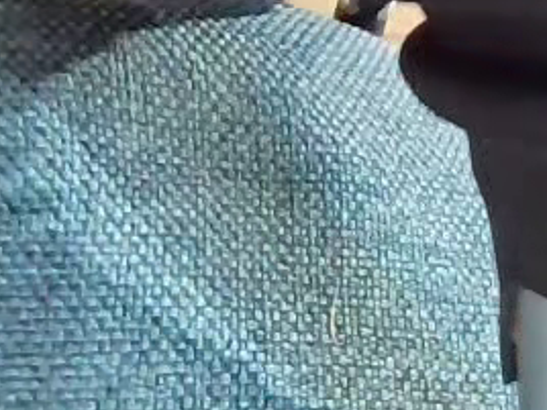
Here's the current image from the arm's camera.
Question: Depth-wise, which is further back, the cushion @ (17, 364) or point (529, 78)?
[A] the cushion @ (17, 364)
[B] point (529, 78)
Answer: A

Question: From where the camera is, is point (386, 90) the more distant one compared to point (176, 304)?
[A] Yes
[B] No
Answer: A

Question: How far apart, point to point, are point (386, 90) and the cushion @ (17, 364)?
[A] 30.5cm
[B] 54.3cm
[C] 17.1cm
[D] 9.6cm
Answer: D

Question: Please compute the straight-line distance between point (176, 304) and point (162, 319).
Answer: 0.4cm.

